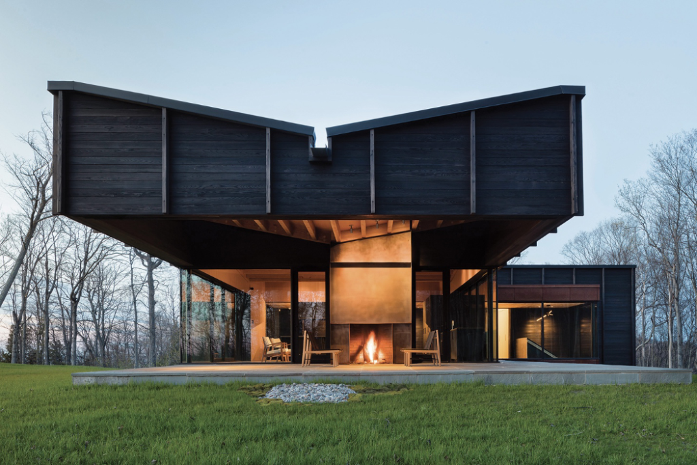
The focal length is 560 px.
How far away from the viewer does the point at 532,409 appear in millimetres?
7523

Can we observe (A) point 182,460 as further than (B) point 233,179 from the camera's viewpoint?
No

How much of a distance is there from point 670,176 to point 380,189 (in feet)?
71.9

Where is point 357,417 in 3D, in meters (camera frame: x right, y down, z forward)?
(0.10, 2.26, 6.90)

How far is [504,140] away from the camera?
9.52m

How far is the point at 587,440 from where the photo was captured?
6.07 metres

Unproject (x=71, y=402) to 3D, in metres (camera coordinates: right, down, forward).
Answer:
(-3.99, 2.44, 8.11)

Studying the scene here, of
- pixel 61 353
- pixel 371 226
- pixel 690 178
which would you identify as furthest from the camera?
pixel 61 353

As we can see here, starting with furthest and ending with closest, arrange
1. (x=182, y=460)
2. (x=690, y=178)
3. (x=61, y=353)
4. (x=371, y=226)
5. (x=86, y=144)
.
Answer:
(x=61, y=353) > (x=690, y=178) > (x=371, y=226) > (x=86, y=144) > (x=182, y=460)

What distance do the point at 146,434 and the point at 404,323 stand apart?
7382mm

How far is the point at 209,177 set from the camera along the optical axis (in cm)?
936

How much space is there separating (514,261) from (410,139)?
98.3 feet

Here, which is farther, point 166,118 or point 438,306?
point 438,306

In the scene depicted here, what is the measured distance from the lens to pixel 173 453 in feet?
18.1

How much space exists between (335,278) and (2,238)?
2286 centimetres

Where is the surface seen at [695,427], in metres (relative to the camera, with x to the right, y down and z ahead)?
(4.09, 2.30, 6.64)

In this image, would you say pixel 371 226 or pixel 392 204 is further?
pixel 371 226

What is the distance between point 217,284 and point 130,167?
5.89 metres

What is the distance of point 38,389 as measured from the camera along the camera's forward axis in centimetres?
991

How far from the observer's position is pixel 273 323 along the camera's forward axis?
14.2m

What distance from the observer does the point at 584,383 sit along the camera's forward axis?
982 cm

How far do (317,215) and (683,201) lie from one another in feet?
76.8

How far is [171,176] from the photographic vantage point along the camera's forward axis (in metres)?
9.34
